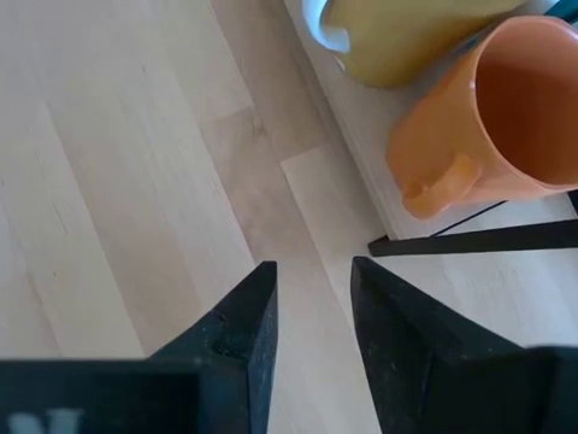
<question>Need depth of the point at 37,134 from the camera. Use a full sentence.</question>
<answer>The point at 37,134 lies at roughly 25.9 centimeters from the camera.</answer>
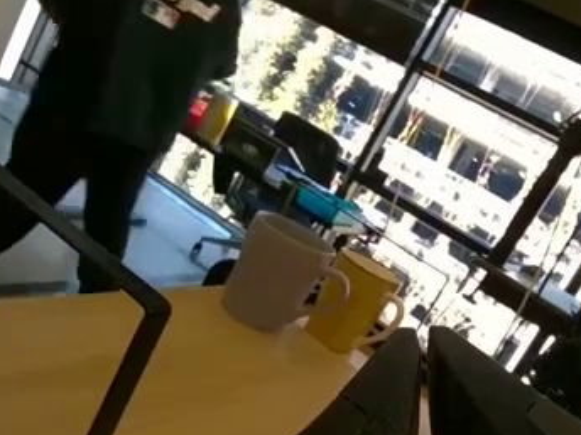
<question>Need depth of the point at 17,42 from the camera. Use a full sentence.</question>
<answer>The point at 17,42 lies at roughly 394.0 centimeters from the camera.</answer>
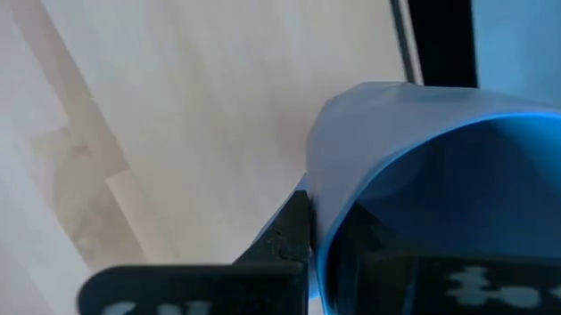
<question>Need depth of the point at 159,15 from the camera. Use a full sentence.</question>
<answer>The point at 159,15 lies at roughly 17.0 centimeters from the camera.</answer>
